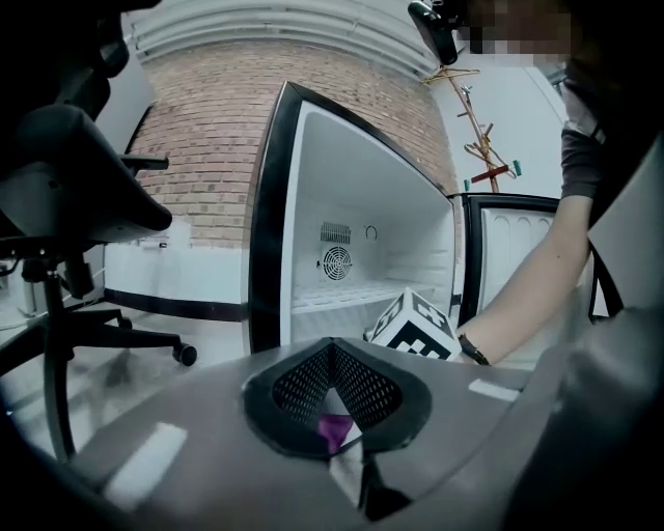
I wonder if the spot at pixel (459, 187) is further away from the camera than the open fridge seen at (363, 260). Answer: yes
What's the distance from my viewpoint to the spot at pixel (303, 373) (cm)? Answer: The camera is 7.4 centimetres from the spot at pixel (303, 373).
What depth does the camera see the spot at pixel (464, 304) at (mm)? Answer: 297 millimetres from the camera.
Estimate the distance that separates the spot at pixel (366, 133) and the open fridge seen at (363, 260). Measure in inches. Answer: Best guess: 12.8 inches.
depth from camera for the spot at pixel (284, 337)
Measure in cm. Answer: The camera is 10.8 centimetres from the spot at pixel (284, 337).
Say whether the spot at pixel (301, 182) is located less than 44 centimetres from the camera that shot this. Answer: yes
